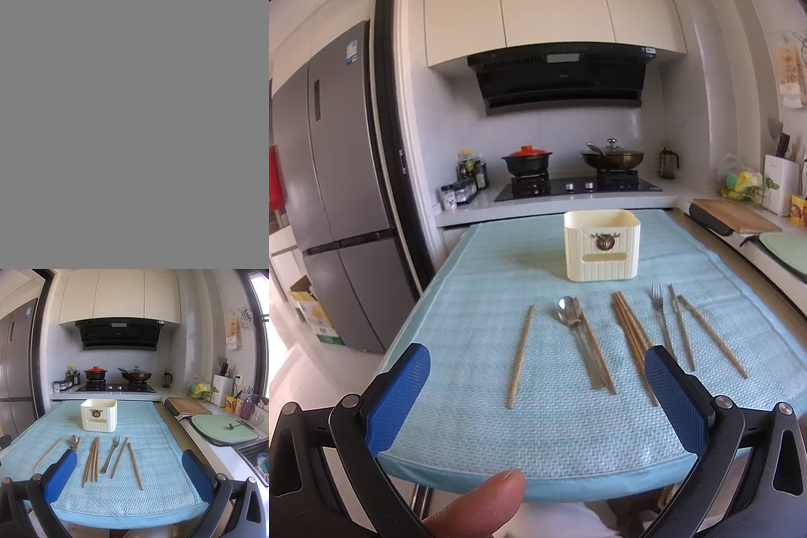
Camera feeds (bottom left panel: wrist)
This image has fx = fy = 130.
Can you estimate how far point (162, 323) is from point (227, 347)?
(1) 0.65 metres
(2) 0.30 metres
(3) 0.14 metres
(4) 1.43 metres
-> 1
Does the pale blue woven cloth at (151, 486) or the cream ribbed plastic utensil holder at (99, 421) sit farther from the camera?
(1) the pale blue woven cloth
(2) the cream ribbed plastic utensil holder
-> 2
What's the depth of point (209, 396) in this frame?
(1) 0.34 metres
(2) 0.20 metres
(3) 0.94 metres
(4) 0.57 metres
-> 3
For this image, is point (82, 393) less than 0.7 metres away from the camera?
(1) Yes
(2) No
-> 2
At what distance from the camera does point (167, 360) appear?
(1) 5.44 metres
(2) 1.52 metres
(3) 2.33 metres
(4) 3.56 metres
-> 2
From the camera, how far is point (96, 444)?
(1) 0.46 metres
(2) 0.71 metres
(3) 1.10 metres
-> 1
At what distance from the camera does point (162, 323) appear?
(1) 1.06 metres
(2) 0.57 metres
(3) 0.31 metres
-> 1
